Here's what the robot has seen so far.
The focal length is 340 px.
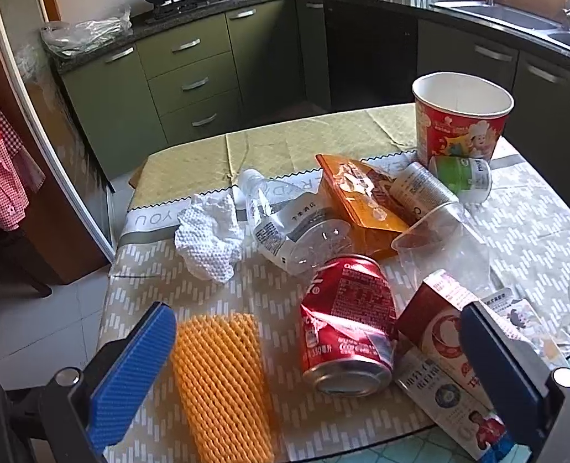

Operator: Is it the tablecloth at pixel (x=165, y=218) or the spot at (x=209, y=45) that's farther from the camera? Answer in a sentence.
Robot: Checking the tablecloth at pixel (x=165, y=218) against the spot at (x=209, y=45), the farther from the camera turns out to be the spot at (x=209, y=45).
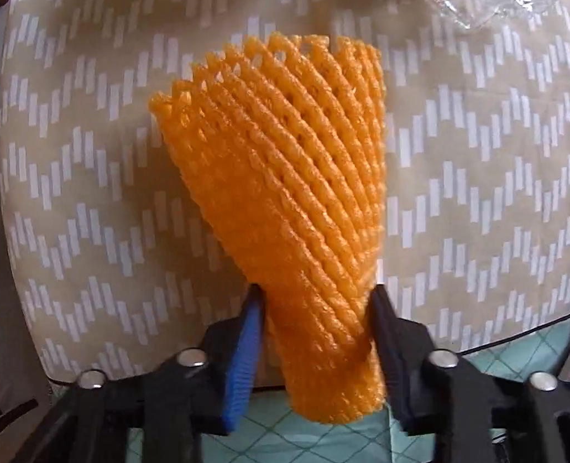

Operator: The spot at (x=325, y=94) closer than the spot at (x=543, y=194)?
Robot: Yes.
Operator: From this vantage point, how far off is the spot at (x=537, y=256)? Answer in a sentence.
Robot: In this image, the depth of the spot at (x=537, y=256) is roughly 14.2 centimetres.
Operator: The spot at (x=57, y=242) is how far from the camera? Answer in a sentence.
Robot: From the lens, the spot at (x=57, y=242) is about 13.8 centimetres away.
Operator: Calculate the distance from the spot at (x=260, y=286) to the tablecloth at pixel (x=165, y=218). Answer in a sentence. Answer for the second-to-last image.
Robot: The 3D distance between the spot at (x=260, y=286) and the tablecloth at pixel (x=165, y=218) comes to 18.0 centimetres.
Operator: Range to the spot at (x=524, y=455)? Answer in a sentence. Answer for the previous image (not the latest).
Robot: The distance from the camera to the spot at (x=524, y=455) is 17.4 centimetres.
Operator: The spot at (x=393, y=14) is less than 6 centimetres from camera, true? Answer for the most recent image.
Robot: No.
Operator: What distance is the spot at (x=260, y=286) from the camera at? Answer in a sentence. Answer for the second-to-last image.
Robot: Relative to the camera, the spot at (x=260, y=286) sits at a depth of 33.8 centimetres.
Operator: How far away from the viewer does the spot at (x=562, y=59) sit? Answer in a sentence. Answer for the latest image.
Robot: The spot at (x=562, y=59) lies at roughly 12.1 centimetres from the camera.
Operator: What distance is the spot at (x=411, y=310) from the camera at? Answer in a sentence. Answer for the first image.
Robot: Relative to the camera, the spot at (x=411, y=310) sits at a depth of 24.6 centimetres.
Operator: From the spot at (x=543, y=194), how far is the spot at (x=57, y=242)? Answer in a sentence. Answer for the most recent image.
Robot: A straight line from the spot at (x=543, y=194) to the spot at (x=57, y=242) would be 24.2 centimetres long.
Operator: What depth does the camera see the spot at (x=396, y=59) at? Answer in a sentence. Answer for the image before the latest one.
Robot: In camera coordinates, the spot at (x=396, y=59) has a depth of 112.8 centimetres.
